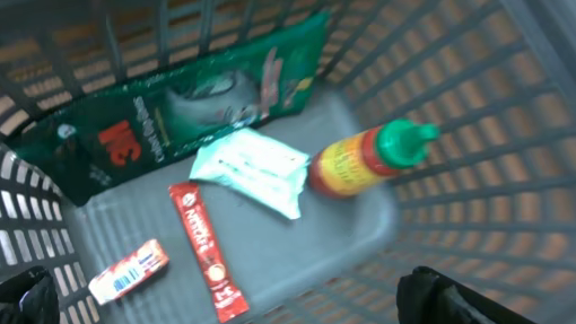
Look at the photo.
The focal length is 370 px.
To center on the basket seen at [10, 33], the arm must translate left.
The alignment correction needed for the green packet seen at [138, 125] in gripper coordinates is 3.4 inches to the left and 2.0 inches down.
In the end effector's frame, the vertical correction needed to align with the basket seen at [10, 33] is 1.8 inches up.
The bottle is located 10.0 inches from the end effector's fingertips.
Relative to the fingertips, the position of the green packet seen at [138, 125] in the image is higher.
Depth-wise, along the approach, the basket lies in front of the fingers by 5.3 inches.
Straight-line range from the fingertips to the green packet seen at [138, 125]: 10.3 inches.
